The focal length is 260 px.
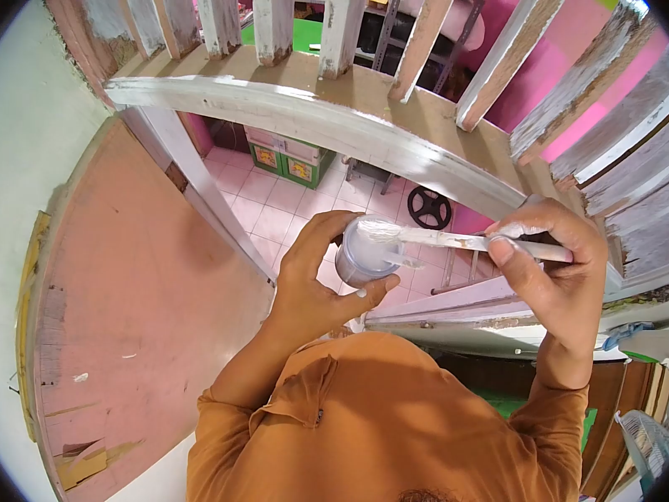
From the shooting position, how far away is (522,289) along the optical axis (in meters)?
0.119

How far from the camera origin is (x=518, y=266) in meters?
0.120

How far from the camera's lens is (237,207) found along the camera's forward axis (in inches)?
87.86

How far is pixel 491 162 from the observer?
0.635ft

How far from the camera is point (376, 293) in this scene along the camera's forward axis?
221mm

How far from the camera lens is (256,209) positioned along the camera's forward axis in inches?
90.98

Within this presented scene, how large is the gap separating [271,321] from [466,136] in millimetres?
266

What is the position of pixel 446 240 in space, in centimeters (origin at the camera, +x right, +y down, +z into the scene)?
(7.5, -0.7, 16.2)

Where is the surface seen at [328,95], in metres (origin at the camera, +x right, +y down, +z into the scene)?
(-0.006, -0.134, 0.193)

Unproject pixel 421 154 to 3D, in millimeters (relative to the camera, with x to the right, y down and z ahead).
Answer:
(73, -81, 195)

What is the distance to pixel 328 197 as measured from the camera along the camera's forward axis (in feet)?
8.024

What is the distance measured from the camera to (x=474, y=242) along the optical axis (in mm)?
151

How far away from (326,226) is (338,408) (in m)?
0.188

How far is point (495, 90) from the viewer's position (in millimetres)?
143

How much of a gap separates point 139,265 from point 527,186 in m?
0.605

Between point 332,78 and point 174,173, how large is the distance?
1.516 ft
